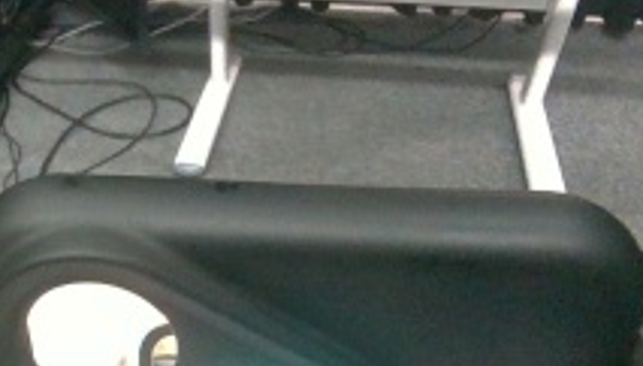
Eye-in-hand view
Q: between the spot at column 424, row 49 and the black phone case at pixel column 354, row 340 which is further from camera
A: The spot at column 424, row 49 is deeper.
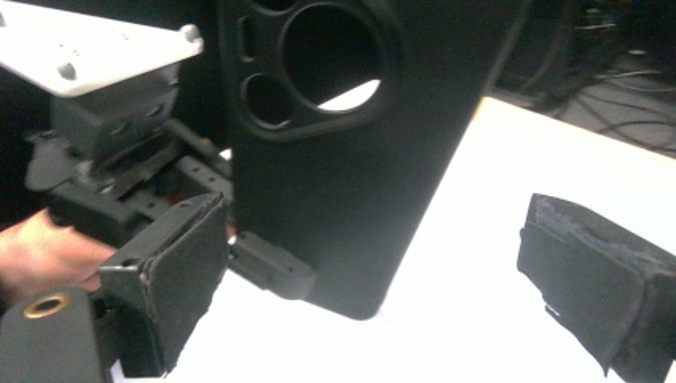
Q: between the spot at column 310, row 359 and the spot at column 171, row 173 which is further from camera
A: The spot at column 310, row 359 is deeper.
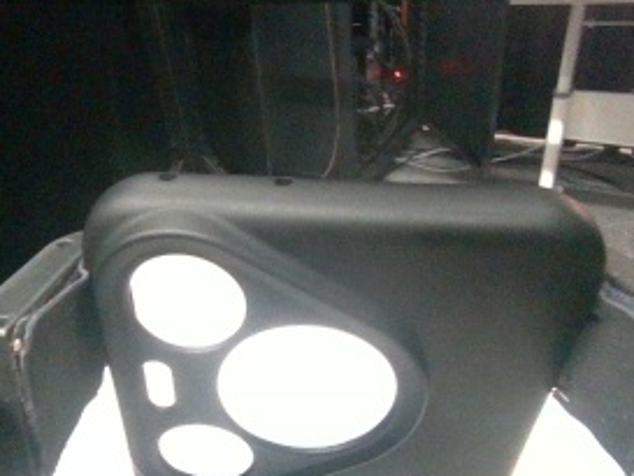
Q: between the black phone case at pixel column 335, row 335 and the spot at column 530, row 35 which is further from camera
A: The spot at column 530, row 35 is deeper.
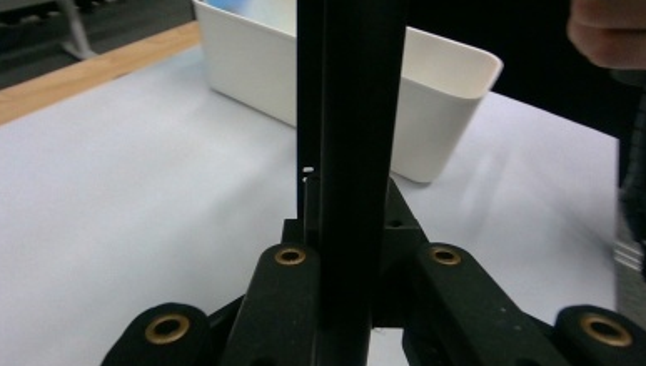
Q: between the spot at column 72, row 211 and the case at pixel column 351, row 137 which is further from camera
A: The spot at column 72, row 211 is deeper.
